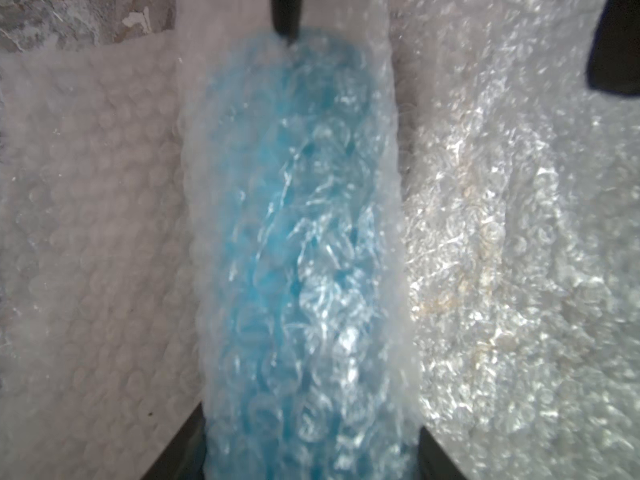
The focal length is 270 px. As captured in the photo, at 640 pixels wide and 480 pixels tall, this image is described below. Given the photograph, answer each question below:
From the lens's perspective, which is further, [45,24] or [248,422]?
[45,24]

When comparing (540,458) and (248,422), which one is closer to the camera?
(248,422)

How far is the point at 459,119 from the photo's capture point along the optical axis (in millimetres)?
131

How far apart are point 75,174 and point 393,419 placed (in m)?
0.155

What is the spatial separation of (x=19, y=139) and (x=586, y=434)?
0.286 meters

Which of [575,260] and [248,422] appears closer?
[248,422]

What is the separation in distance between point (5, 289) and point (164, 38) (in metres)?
0.130

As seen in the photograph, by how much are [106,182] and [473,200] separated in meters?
0.168

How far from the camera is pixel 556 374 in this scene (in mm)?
128

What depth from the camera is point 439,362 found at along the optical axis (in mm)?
124

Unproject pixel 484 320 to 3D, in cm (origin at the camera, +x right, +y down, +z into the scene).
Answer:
(7.4, 3.4, 12.7)

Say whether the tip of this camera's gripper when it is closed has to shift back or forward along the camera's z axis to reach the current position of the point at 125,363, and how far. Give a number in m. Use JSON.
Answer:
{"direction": "forward", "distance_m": 0.018}

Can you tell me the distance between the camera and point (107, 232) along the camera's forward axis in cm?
11.5

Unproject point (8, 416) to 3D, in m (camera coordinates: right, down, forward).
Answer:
(-0.137, 0.073, 0.107)

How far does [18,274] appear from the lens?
4.36 inches

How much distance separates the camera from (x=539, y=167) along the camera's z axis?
133 millimetres

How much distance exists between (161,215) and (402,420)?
0.385 feet

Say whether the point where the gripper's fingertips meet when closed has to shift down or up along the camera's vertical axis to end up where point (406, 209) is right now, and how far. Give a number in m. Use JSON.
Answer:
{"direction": "up", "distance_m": 0.065}

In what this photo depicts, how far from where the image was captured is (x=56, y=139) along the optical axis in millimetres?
116

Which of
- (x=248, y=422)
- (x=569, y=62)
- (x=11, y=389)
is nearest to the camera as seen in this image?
(x=248, y=422)

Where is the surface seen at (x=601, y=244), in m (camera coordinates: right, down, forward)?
(0.129, 0.002, 0.133)

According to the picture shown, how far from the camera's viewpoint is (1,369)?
0.108m

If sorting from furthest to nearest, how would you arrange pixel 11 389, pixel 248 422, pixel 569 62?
pixel 569 62, pixel 11 389, pixel 248 422

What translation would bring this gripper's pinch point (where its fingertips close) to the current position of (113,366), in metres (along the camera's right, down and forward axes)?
(-0.085, 0.000, 0.018)

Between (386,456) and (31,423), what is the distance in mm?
151

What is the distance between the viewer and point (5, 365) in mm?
108

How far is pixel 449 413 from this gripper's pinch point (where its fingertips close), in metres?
0.073
